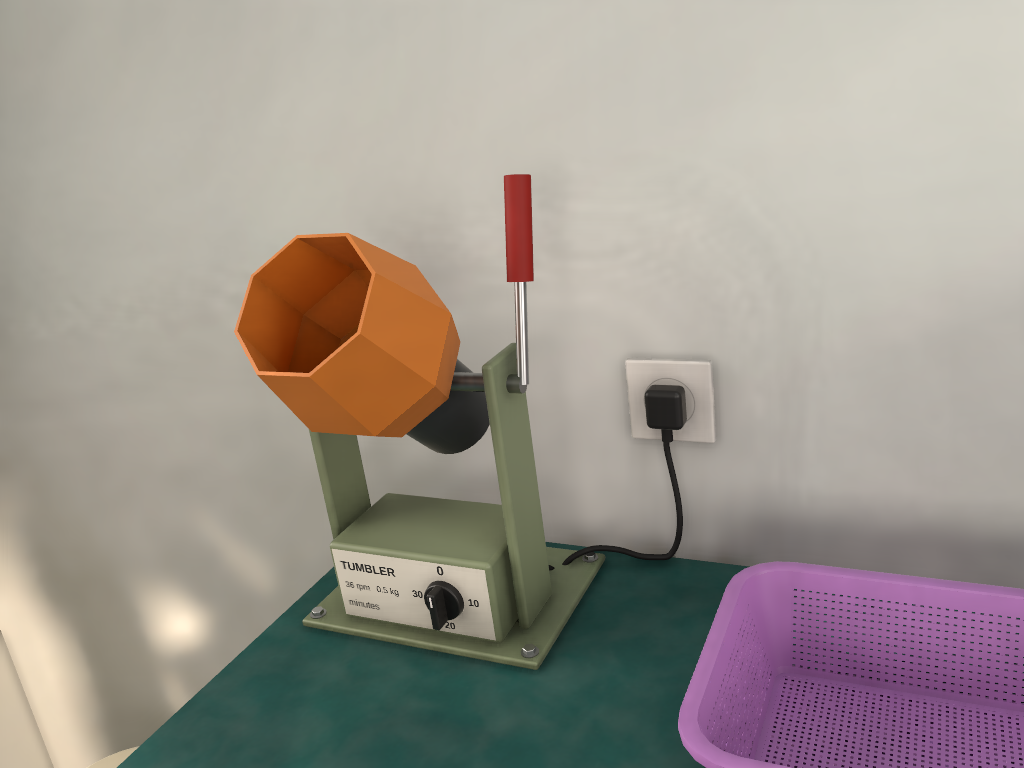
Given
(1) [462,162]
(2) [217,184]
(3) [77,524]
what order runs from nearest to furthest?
1. (1) [462,162]
2. (2) [217,184]
3. (3) [77,524]

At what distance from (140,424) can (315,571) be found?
0.314 m

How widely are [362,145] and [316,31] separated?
116 millimetres

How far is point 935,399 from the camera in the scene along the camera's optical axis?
2.506ft

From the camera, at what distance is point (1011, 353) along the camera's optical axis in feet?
2.381

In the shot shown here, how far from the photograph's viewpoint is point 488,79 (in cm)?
82.5

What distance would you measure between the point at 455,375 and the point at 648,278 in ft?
0.688

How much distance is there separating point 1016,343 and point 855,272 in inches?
5.38

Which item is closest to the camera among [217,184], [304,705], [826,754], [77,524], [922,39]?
[826,754]

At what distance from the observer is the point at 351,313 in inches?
30.84

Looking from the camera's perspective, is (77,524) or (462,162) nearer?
(462,162)

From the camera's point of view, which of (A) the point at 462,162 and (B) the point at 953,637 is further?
(A) the point at 462,162

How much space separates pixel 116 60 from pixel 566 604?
0.770 metres

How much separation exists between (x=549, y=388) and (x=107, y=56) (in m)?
0.622

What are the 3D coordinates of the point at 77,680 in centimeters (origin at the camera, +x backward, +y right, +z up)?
(-152.5, -74.3, -50.7)

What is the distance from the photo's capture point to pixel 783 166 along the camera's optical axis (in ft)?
2.446

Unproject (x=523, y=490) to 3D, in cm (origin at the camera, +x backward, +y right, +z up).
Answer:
(-77.8, 1.0, -9.3)

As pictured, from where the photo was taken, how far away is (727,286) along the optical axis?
0.803m

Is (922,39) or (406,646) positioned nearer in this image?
(922,39)

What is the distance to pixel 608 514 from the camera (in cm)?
94.7

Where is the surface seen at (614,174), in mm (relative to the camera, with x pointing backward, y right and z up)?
(-808, 93, 190)

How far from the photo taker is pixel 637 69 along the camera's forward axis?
766mm

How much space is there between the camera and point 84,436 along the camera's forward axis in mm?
1270
